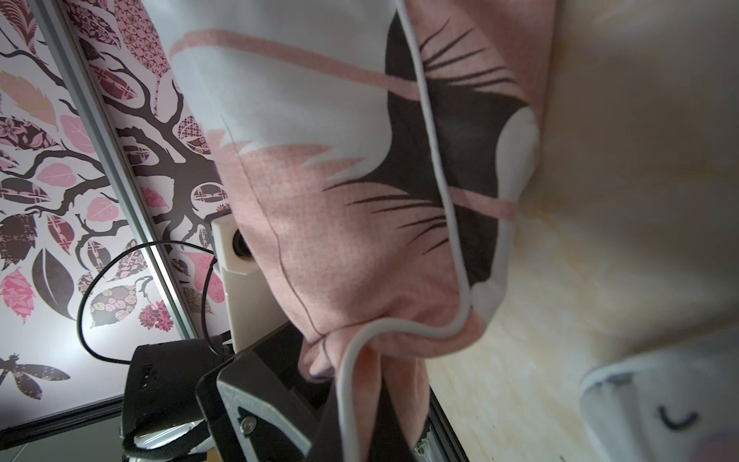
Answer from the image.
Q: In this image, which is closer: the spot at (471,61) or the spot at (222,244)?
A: Looking at the spot at (471,61) and the spot at (222,244), the camera sits closer to the spot at (471,61).
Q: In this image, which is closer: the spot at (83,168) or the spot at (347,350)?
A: Looking at the spot at (83,168) and the spot at (347,350), the camera sits closer to the spot at (347,350).
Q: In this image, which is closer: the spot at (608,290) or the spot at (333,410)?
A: Looking at the spot at (608,290) and the spot at (333,410), the camera sits closer to the spot at (333,410).
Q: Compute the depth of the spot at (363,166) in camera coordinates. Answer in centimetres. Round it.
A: By my estimate, the spot at (363,166) is 8 cm from the camera.
